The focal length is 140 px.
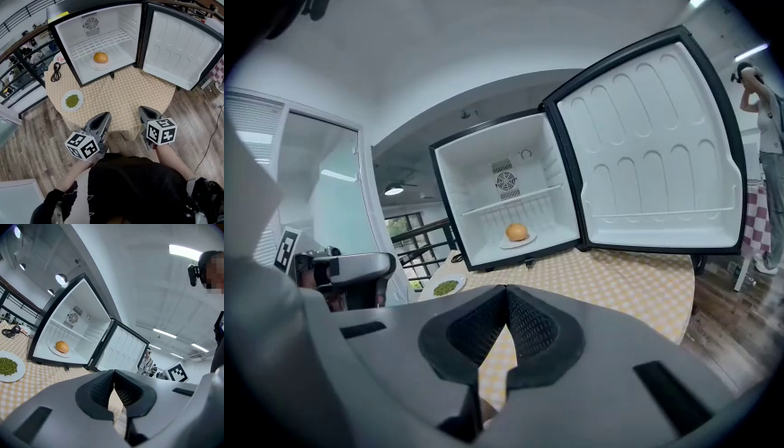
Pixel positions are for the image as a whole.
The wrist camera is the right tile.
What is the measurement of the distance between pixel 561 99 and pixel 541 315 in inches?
17.69

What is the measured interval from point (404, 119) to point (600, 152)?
71.51 inches

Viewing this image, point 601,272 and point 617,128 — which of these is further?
point 601,272

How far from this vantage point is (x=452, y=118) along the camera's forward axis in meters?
2.189

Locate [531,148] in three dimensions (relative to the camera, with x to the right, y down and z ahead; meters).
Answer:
(0.121, -0.340, 0.556)

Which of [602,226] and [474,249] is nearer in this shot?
[602,226]

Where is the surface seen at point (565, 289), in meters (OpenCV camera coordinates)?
(0.142, 0.154, 0.285)

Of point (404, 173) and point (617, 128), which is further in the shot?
point (404, 173)

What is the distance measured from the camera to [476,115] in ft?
7.627

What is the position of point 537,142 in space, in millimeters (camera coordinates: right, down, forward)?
(136, -333, 500)

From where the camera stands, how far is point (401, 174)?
3132 mm

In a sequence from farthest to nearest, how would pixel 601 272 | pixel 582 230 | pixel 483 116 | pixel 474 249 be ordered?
pixel 483 116 → pixel 474 249 → pixel 582 230 → pixel 601 272

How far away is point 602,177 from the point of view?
0.909ft

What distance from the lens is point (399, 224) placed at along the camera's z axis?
341.5cm

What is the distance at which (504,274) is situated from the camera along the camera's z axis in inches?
17.27

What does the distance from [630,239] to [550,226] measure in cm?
35.7

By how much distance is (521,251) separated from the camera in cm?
45.3

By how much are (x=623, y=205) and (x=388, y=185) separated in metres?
4.594

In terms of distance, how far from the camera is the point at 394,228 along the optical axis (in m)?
3.281

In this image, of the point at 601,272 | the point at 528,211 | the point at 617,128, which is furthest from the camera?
the point at 528,211

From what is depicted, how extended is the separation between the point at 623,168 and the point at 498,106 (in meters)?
3.004

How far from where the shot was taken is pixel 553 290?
0.296 m

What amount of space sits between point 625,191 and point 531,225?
0.429 metres
